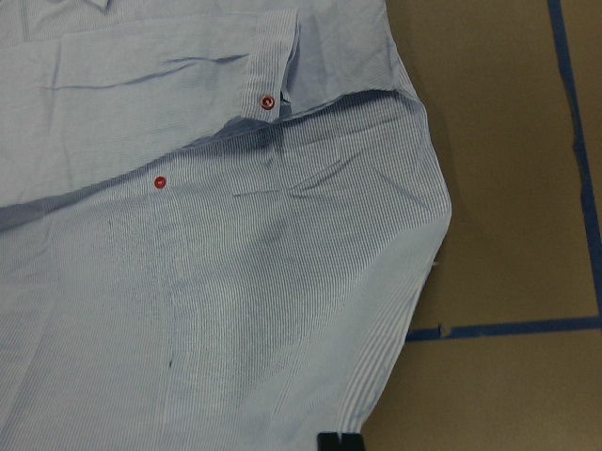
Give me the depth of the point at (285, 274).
Its depth is about 40.7 cm.
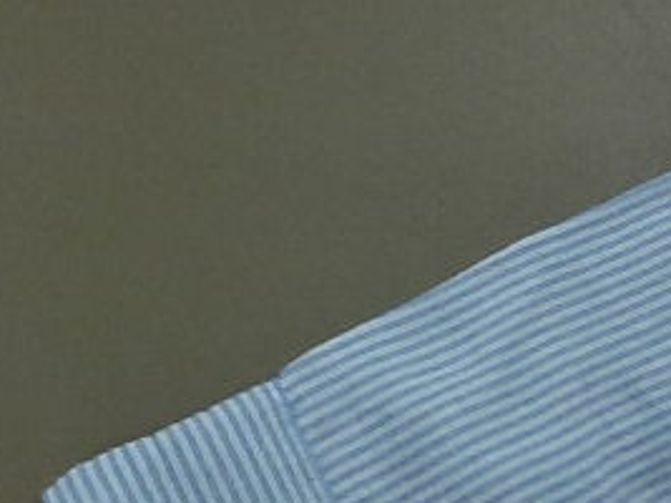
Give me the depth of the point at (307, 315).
Its depth is about 20.9 cm.
